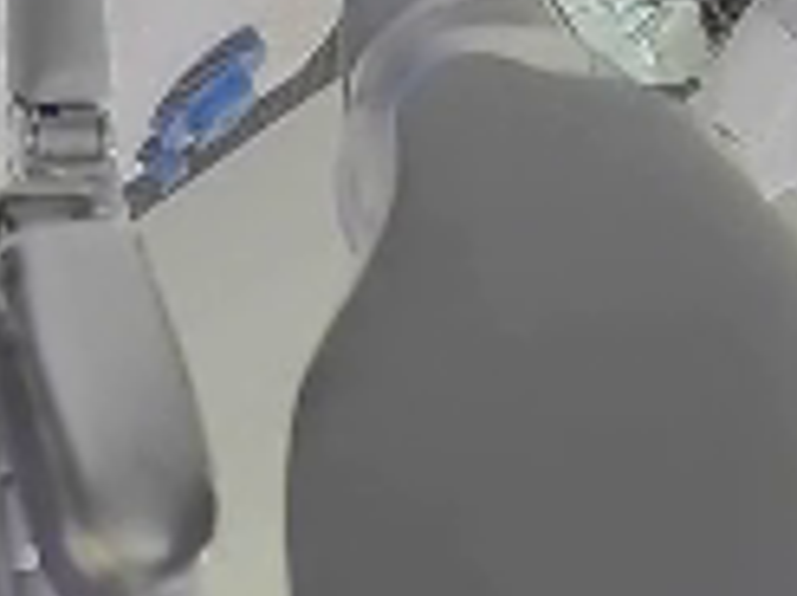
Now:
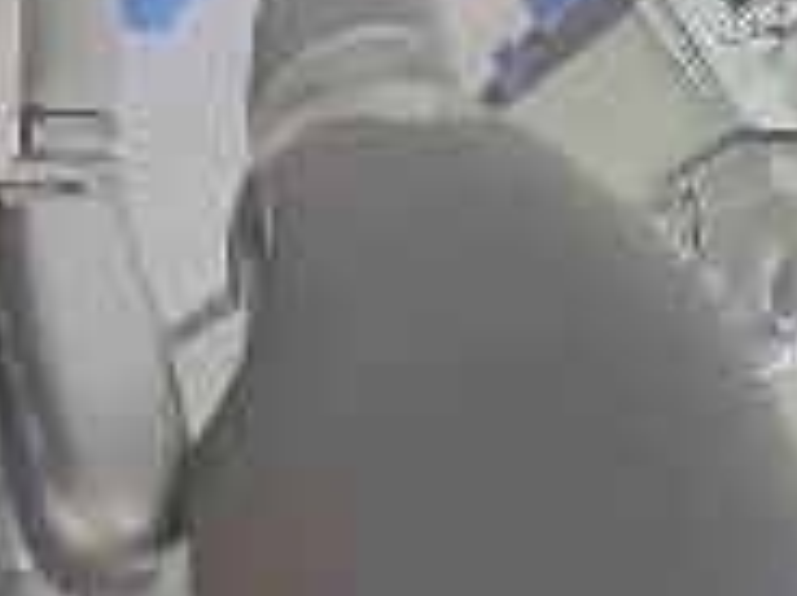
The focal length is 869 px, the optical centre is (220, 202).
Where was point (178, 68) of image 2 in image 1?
out of view
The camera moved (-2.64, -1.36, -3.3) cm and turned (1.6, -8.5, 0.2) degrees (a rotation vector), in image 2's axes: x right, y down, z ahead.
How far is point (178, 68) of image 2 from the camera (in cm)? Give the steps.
Match in image 1: out of view, so can't triangulate
Depth by eye: about 21.8 cm
